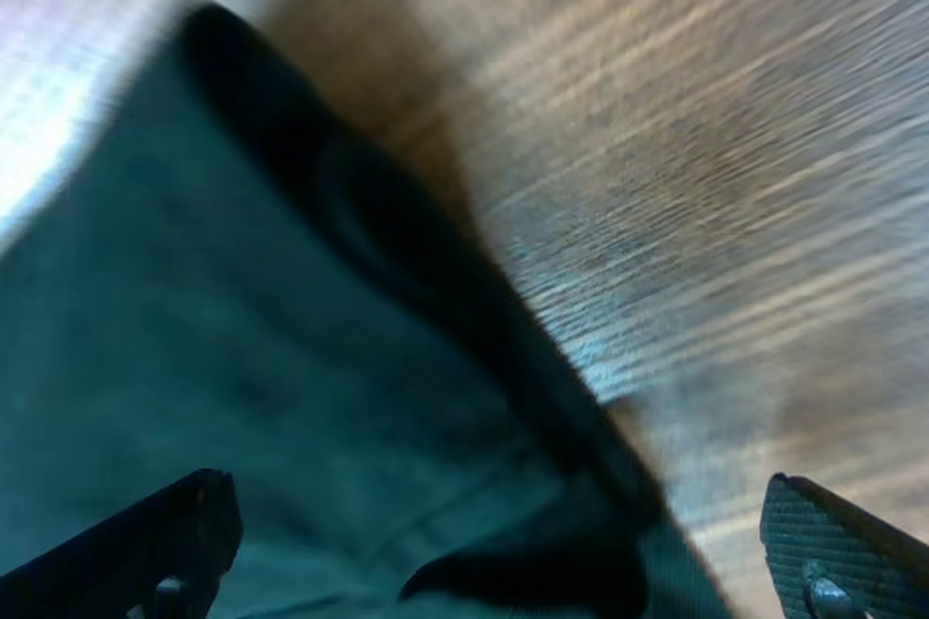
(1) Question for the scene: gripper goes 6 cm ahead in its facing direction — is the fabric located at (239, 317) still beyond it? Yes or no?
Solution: no
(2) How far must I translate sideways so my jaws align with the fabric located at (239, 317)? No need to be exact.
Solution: left: 5 cm
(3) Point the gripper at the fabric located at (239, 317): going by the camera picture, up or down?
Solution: up
